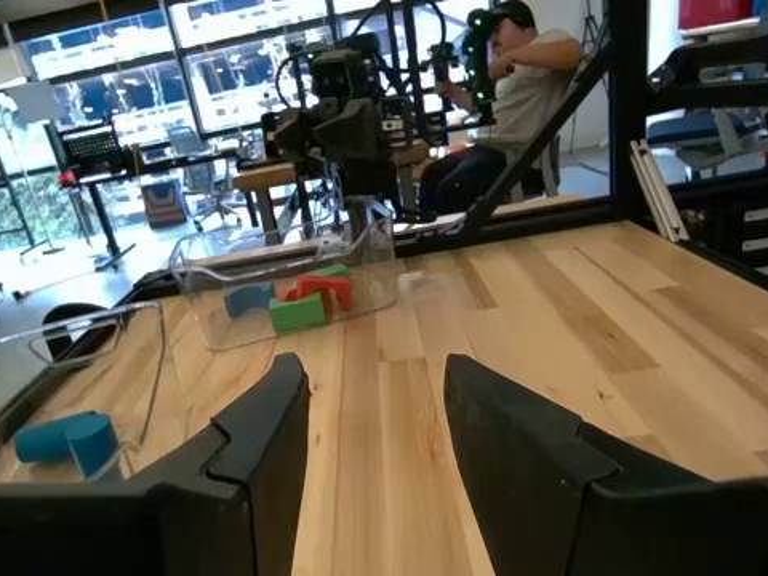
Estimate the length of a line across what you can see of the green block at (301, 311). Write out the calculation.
True size ≈ 5.3 cm
Opposite edges: (272, 316), (324, 308)
Size in the image = √((324 − 272)² + (316 − 308)²) = 53 px
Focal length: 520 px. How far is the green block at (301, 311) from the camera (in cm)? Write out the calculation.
Depth = focal length × true size ÷ size in the image = 520 × 5.3 ÷ 53 = 52.0 cm
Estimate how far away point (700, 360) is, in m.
0.34
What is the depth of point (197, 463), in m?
0.06
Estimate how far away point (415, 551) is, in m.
0.27
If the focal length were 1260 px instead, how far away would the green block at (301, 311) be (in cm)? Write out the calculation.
Depth = focal length × true size ÷ size in the image = 1260 × 5.3 ÷ 53 = 126.0 cm
